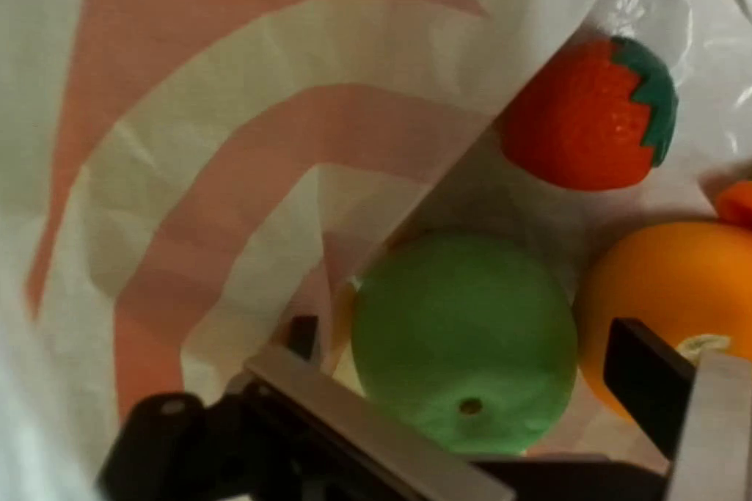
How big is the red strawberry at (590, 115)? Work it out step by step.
True span ≈ 4.5 cm
Edge pixels: (541, 68), (649, 170)
Span in pixels = √((649 − 541)² + (170 − 68)²) = 149 px
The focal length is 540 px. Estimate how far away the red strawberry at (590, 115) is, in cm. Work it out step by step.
Depth = focal length × true span / span in pixels = 540 × 4.5 / 149 = 16.3 cm
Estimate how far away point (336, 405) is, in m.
0.100
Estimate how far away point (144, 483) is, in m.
0.084
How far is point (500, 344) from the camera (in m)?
0.169
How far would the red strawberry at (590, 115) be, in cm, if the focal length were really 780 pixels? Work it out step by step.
Depth = focal length × true span / span in pixels = 780 × 4.5 / 149 = 23.6 cm
